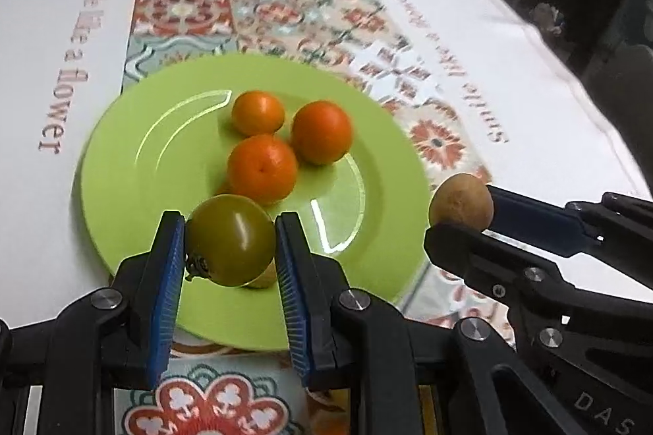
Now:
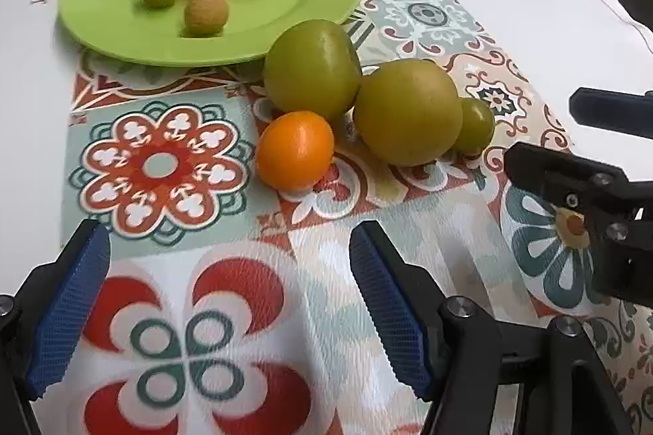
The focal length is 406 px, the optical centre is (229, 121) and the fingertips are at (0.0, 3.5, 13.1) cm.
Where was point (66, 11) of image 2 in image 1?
[85, 202]
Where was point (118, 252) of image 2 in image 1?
out of view
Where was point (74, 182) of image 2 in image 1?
out of view
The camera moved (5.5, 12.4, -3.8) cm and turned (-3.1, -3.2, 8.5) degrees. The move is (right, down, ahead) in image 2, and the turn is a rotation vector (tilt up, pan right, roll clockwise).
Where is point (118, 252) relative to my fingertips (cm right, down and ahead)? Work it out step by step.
Match in image 1: out of view, so can't triangulate
Depth by eye ≈ 16.5 cm
Right of the camera ≈ -4.8 cm
Down from the camera ≈ 5.7 cm
Offset = (right, down, depth) - fingertips = (-4.8, 5.7, 16.5) - (0.0, 3.5, 13.1) = (-4.8, 2.2, 3.4) cm
If I closed now, would that point be between the fingertips? no
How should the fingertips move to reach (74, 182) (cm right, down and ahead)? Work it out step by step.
Match in image 1: out of view, so can't triangulate
Depth by eye ≈ 19.0 cm
Right of the camera ≈ -7.7 cm
Down from the camera ≈ 3.1 cm
Offset = (right, down, depth) - fingertips = (-7.7, 3.1, 19.0) - (0.0, 3.5, 13.1) = (-7.7, -0.4, 5.9) cm
If I closed now, would that point be between the fingertips? no
